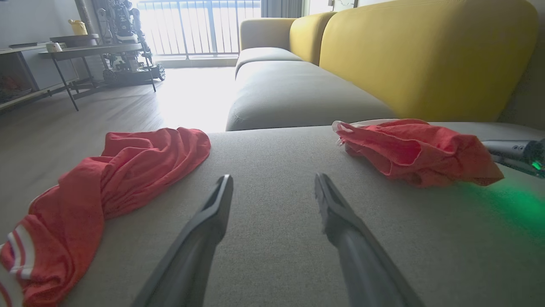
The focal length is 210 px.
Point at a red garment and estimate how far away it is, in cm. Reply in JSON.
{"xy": [419, 152], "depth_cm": 23.6}
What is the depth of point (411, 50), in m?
0.66
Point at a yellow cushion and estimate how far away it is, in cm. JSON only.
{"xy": [434, 54], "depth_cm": 58.4}
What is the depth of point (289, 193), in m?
0.27
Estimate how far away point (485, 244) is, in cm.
21.0
